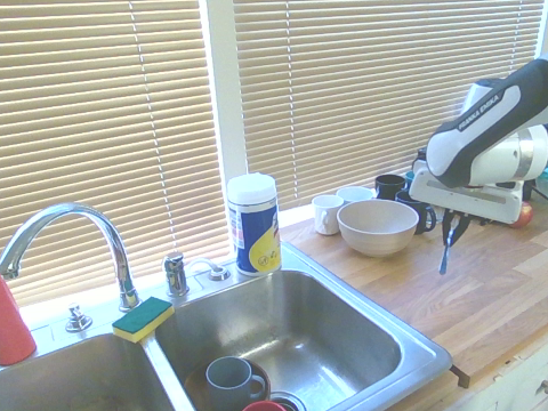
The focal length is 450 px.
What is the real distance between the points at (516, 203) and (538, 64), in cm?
35.1
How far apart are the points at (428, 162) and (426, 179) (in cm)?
17.0
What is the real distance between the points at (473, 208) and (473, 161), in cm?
23.8
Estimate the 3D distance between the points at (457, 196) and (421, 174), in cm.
7.7
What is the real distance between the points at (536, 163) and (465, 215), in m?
0.222
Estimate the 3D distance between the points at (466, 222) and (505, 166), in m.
0.238
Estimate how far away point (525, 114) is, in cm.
52.0
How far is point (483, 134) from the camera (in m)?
0.580
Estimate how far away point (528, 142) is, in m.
0.651
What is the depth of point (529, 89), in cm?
50.8
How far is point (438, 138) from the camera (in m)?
0.669
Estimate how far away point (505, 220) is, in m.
0.827
